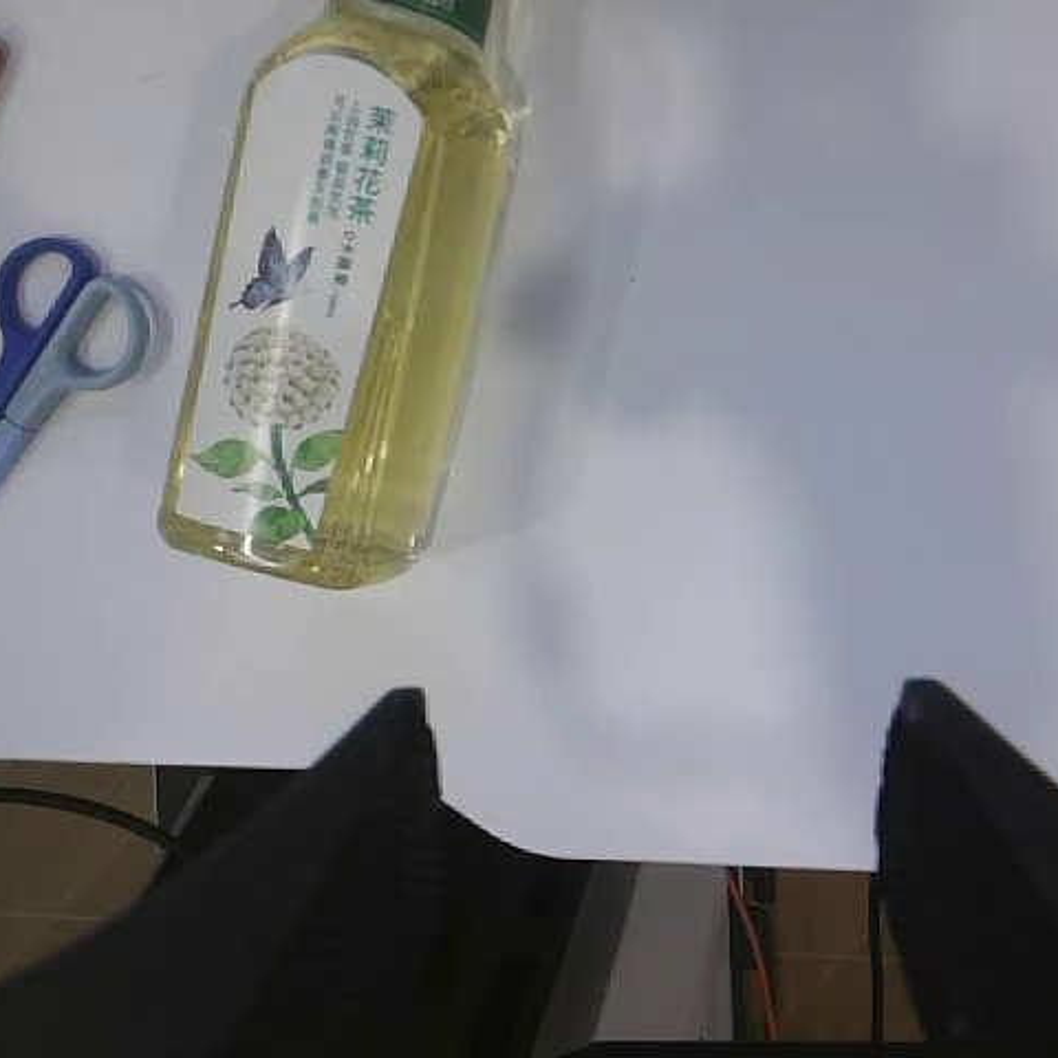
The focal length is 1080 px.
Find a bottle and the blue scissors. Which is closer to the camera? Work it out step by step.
Bottle: at (351, 285), depth ≈ 26.3 cm
Blue scissors: at (40, 362), depth ≈ 32.7 cm
Comparison: 26.3 < 32.7
Closer to the camera: bottle
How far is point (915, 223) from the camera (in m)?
0.307
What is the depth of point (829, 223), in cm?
30.9
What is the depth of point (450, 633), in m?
0.327
